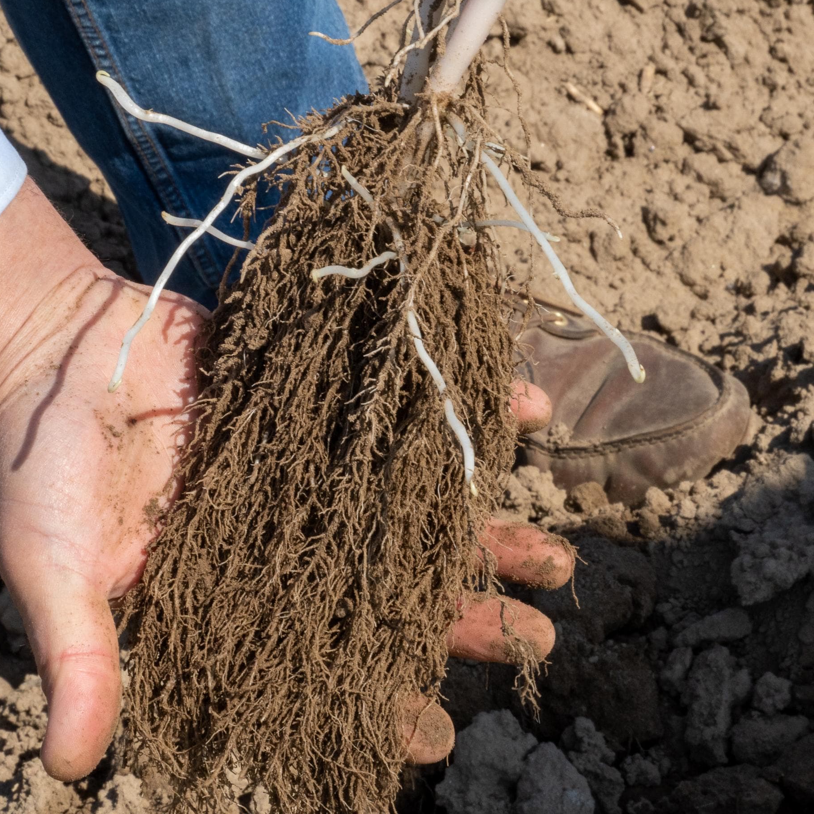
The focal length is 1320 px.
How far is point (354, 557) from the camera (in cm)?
45.5
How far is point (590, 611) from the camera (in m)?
0.554
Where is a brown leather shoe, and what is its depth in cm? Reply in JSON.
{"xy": [625, 408], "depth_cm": 64.0}
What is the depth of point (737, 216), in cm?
69.8
